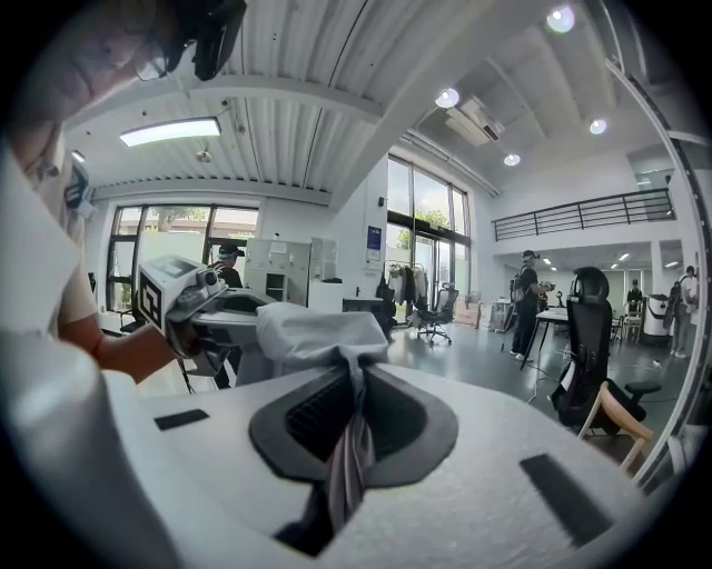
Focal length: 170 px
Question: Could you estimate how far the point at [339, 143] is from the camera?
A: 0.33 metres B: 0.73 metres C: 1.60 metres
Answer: C

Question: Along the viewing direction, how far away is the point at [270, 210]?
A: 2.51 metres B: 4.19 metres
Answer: A

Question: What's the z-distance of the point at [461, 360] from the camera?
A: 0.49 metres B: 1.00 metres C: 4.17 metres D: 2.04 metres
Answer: D

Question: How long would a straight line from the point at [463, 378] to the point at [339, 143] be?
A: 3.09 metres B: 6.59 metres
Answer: A

